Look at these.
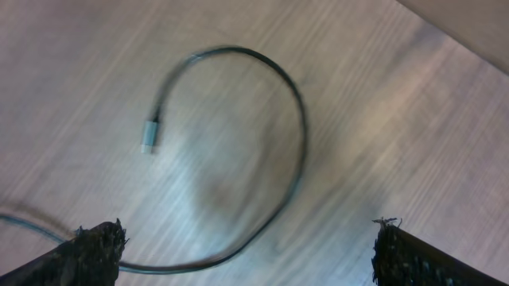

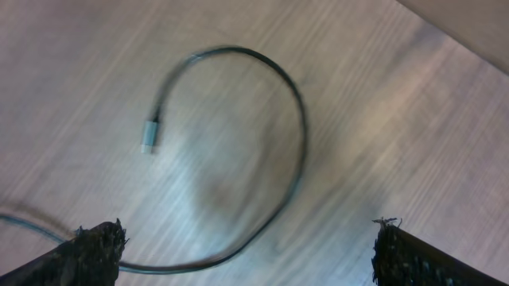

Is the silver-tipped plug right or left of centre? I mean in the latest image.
left
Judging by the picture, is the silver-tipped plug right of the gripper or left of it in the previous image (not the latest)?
left
